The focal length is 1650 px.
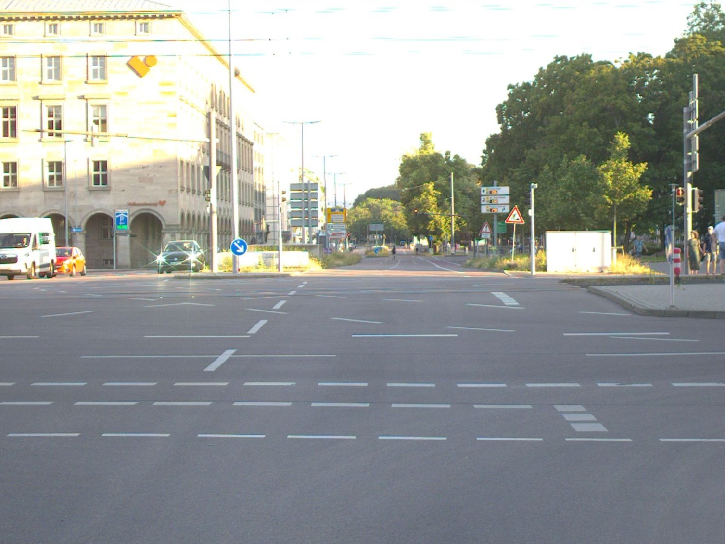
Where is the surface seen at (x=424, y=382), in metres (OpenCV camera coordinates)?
(0.63, 1.11, 16.69)

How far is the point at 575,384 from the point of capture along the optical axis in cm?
1645

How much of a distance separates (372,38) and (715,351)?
17.5m

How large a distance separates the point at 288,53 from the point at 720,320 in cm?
1640

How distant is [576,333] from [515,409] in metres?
8.75

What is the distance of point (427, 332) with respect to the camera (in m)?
23.7

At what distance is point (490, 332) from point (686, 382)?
22.5 feet

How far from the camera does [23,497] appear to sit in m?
9.63

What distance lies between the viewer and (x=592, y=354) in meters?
19.8

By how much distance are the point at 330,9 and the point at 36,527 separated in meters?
31.0

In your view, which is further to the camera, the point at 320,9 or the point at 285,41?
the point at 320,9

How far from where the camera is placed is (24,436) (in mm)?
12376

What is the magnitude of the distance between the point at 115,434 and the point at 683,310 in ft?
49.6

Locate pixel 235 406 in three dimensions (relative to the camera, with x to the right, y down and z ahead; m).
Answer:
(-1.12, 1.18, 14.56)

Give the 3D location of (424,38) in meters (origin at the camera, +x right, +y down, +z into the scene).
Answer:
(1.35, -5.08, 36.16)

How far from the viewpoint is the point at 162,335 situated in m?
23.3

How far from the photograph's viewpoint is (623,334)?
74.6 ft

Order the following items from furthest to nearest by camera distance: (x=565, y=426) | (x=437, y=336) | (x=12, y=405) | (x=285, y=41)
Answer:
1. (x=285, y=41)
2. (x=437, y=336)
3. (x=12, y=405)
4. (x=565, y=426)

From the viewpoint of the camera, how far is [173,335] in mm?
23324

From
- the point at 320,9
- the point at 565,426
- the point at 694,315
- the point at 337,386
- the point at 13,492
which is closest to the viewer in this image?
the point at 13,492

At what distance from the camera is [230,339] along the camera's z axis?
73.6 ft

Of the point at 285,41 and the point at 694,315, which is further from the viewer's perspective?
the point at 285,41

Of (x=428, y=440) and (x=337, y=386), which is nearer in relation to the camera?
(x=428, y=440)
